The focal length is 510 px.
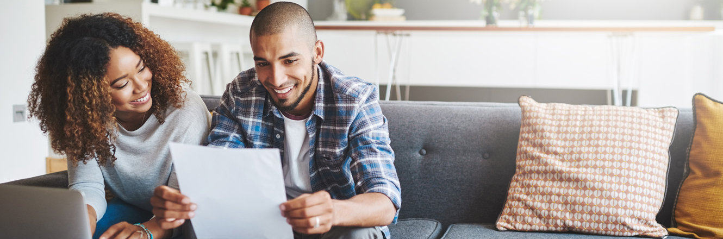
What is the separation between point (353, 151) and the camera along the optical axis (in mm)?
1210

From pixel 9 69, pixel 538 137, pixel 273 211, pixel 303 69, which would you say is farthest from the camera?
pixel 9 69

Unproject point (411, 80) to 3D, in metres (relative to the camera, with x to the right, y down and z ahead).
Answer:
(0.48, -0.37, 4.91)

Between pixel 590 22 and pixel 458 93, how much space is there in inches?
53.3

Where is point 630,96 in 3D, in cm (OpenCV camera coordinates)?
(225, -19, 428)

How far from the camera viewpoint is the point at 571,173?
135 cm

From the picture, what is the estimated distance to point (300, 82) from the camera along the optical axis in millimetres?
1178

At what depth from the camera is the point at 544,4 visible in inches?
190

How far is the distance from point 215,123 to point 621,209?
1.06 meters

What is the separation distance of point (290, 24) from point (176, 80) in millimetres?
370

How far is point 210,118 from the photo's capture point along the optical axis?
4.68ft

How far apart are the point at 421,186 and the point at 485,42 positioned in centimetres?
334

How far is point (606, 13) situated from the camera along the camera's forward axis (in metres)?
4.75

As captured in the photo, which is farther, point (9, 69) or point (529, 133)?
point (9, 69)

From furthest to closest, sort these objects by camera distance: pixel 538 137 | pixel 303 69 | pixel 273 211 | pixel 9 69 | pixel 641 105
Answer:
pixel 641 105, pixel 9 69, pixel 538 137, pixel 303 69, pixel 273 211

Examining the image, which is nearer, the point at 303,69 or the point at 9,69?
the point at 303,69

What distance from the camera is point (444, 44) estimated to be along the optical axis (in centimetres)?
475

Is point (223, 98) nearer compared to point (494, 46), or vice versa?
point (223, 98)

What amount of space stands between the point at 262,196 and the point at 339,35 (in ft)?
14.2

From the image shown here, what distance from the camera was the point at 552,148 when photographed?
54.6 inches

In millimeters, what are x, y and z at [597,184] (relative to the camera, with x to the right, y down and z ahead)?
(612, 170, 1326)

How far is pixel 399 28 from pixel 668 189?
7.32 feet

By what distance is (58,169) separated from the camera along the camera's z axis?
2.45m
